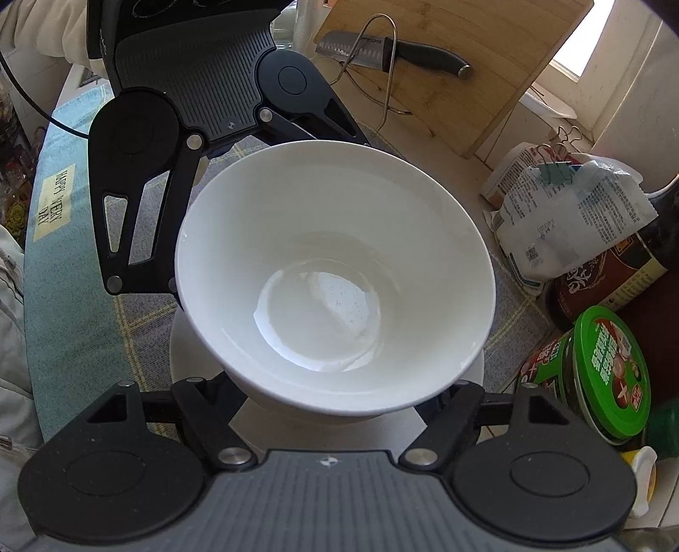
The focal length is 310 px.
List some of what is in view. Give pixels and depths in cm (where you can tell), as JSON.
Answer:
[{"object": "plate", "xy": [186, 360]}, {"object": "cutting board", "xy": [488, 85], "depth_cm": 23.0}, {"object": "knife", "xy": [395, 55], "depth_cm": 28.8}]

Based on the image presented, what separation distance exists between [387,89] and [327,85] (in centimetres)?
21.2

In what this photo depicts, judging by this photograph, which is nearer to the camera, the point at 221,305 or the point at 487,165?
the point at 221,305

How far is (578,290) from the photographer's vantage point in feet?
0.710

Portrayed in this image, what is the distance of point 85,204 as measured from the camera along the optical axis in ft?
0.839

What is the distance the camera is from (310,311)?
131 millimetres

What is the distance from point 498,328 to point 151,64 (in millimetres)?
295

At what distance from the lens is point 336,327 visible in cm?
12.9

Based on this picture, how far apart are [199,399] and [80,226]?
0.283m

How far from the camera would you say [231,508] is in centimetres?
4.0

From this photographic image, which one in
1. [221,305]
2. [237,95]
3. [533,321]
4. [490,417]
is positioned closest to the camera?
[490,417]

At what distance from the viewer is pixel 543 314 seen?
0.821ft

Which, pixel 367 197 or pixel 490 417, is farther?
pixel 367 197

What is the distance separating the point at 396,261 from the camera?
0.135 metres

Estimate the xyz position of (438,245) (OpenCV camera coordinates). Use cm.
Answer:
(4.4, -1.8, 12.0)

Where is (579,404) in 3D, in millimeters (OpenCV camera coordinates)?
(157, 71, 141)

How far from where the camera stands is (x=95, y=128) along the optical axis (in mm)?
91

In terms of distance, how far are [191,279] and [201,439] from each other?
47mm
